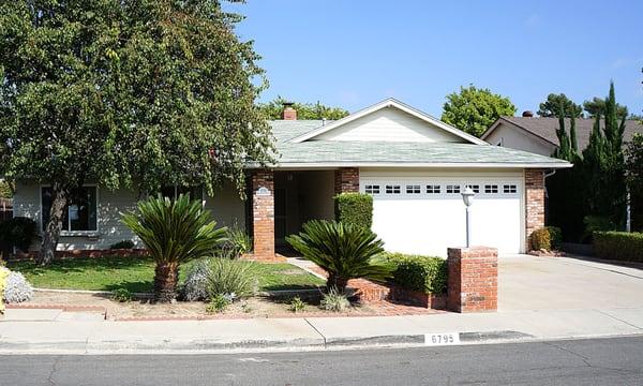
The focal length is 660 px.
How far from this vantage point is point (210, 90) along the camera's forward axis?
580 inches

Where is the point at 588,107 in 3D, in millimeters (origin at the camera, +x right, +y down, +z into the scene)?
(28641, -9126, 70625)

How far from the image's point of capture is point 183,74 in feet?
45.8

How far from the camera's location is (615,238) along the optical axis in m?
19.0

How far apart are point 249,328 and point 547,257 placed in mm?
12504

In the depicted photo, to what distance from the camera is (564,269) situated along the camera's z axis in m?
17.1

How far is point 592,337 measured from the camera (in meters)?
10.1

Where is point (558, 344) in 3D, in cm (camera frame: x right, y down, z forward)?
(340, 217, 945)

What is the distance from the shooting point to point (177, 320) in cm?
1030

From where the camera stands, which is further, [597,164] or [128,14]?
[597,164]

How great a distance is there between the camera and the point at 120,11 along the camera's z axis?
44.8 feet

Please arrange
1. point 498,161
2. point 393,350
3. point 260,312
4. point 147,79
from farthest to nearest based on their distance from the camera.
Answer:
point 498,161
point 147,79
point 260,312
point 393,350

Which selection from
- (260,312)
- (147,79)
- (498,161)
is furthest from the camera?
(498,161)

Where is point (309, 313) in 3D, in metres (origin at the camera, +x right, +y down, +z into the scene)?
(-0.21, 2.04, 11.13)

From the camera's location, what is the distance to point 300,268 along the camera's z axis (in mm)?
16047

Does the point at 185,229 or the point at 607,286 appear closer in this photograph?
the point at 185,229

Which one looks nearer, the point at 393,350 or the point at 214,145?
the point at 393,350

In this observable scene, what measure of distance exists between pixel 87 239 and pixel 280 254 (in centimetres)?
593

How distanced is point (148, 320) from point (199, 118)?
509cm

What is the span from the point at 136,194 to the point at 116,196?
61cm

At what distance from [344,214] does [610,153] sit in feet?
30.2

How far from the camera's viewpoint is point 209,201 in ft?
68.2

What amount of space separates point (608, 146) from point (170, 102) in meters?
14.2
